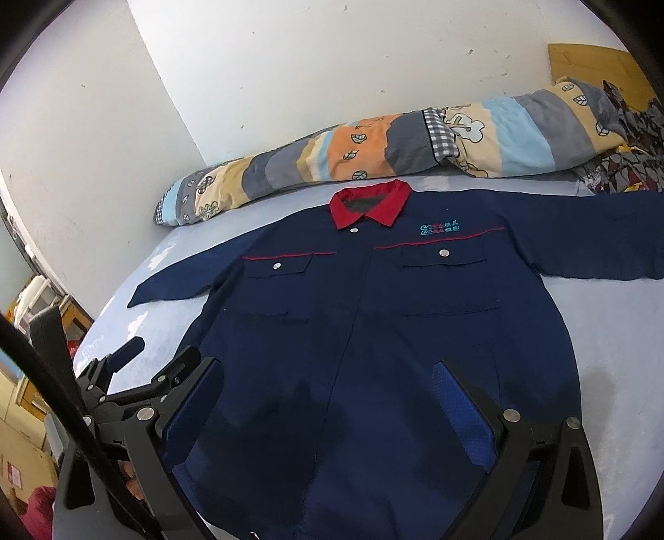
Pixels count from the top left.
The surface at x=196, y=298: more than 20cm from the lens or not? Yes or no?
Yes.

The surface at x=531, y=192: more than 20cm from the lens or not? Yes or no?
Yes.

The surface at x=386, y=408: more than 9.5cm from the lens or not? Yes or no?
Yes.

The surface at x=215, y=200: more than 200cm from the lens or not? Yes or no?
No.

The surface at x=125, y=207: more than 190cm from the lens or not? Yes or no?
No.

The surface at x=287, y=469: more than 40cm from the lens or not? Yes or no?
No.

